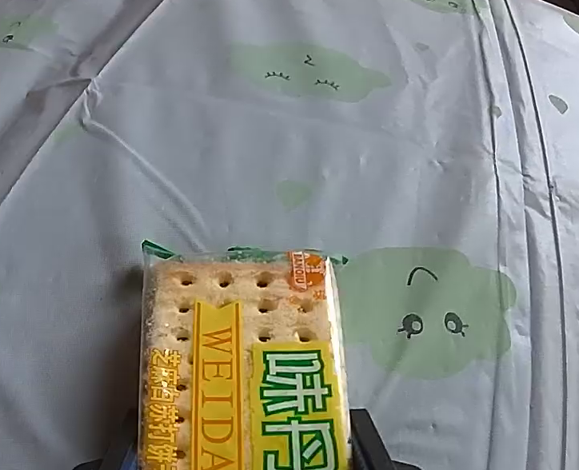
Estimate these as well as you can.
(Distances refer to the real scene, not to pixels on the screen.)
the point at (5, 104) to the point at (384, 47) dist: 18 cm
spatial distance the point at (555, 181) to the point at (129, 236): 17 cm
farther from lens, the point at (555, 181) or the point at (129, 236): the point at (555, 181)
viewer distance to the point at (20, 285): 14 cm
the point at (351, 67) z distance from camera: 21 cm
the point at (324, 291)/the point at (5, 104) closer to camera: the point at (324, 291)
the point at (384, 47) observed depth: 23 cm
